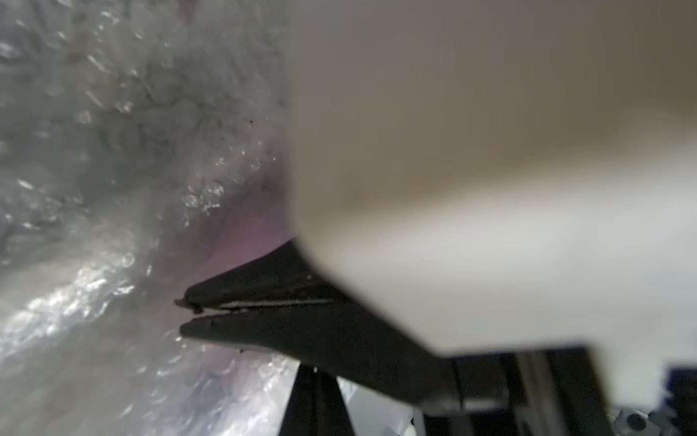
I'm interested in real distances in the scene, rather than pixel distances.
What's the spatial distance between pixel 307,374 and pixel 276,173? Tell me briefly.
I'd say 9.3 cm.
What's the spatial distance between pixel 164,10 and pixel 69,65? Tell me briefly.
I'd say 3.1 cm.
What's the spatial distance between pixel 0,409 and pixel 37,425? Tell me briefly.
I'd say 1.5 cm.
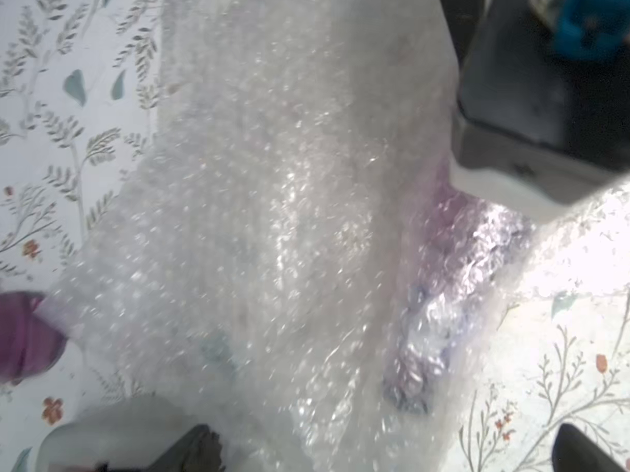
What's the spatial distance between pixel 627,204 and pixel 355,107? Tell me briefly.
I'd say 16.2 cm.
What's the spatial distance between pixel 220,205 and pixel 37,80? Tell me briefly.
I'd say 19.8 cm.
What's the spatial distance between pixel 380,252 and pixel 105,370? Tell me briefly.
I'd say 19.6 cm.
